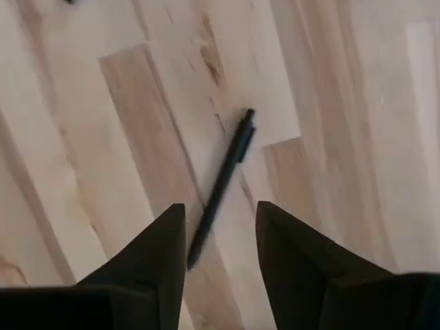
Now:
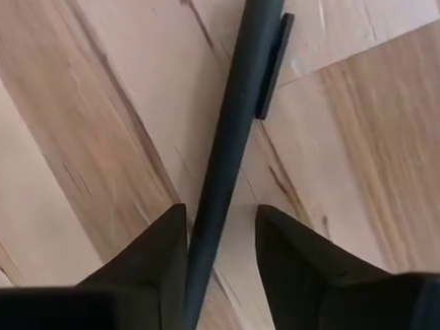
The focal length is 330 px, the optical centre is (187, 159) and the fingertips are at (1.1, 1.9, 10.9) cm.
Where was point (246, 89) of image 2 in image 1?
[237, 151]
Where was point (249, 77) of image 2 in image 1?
[239, 147]
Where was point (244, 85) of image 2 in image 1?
[236, 150]
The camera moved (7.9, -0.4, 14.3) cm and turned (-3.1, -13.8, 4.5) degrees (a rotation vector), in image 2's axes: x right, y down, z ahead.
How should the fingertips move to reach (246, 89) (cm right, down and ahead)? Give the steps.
In image 1: (237, 151)
Lens distortion: small
With the camera's turn undone = (237, 151) rotated by (3.1, 13.8, -4.5) degrees = (322, 124)
Shift in x = 322 - 246 = 76 px
Pixels from centre = 322 - 187 = 135 px
Depth = (focal length * move right - pixels from centre * move ahead) / shift = (330 * 7.9 - 135 * 14.3) / 76 = (2607 - 1930.5) / 76 = 676.5 / 76 = 8.9 cm
Right of the camera = (x - centre x) * depth / focal length = (246 - 187) * 8.9 / 330 = 1.6 cm
Down from the camera = (y - centre y) * depth / focal length = (89 - 159) * 8.9 / 330 = -1.9 cm
Offset = (right, down, depth) - fingertips = (1.6, -1.9, 8.9) - (1.1, 1.9, 10.9) = (0.5, -3.8, -2.0) cm
Would the fingertips close on that exact spot? no
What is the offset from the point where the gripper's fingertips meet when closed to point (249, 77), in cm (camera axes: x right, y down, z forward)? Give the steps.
In image 1: (239, 147)
Lens distortion: small
With the camera's turn undone = (239, 147) rotated by (3.1, 13.8, -4.5) degrees = (324, 120)
Shift in x = 324 - 249 = 75 px
Pixels from centre = 324 - 187 = 137 px
Depth = (focal length * move right - pixels from centre * move ahead) / shift = (330 * 7.9 - 137 * 14.3) / 75 = (2607 - 1959.1) / 75 = 647.9 / 75 = 8.6 cm
Right of the camera = (x - centre x) * depth / focal length = (249 - 187) * 8.6 / 330 = 1.6 cm
Down from the camera = (y - centre y) * depth / focal length = (77 - 159) * 8.6 / 330 = -2.1 cm
Offset = (right, down, depth) - fingertips = (1.6, -2.1, 8.6) - (1.1, 1.9, 10.9) = (0.5, -4.0, -2.3) cm
Would the fingertips close on that exact spot? no
